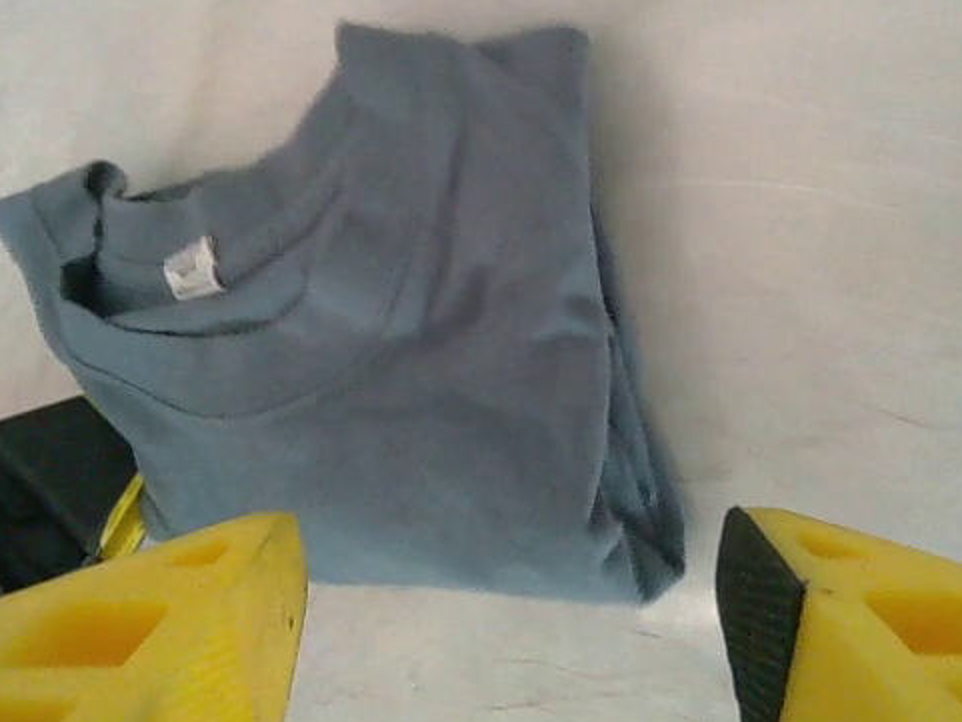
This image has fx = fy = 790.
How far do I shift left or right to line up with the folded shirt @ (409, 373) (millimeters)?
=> 27 mm to the left
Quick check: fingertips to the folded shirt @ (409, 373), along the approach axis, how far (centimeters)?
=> Approximately 11.6 cm
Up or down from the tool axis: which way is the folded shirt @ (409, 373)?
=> Down
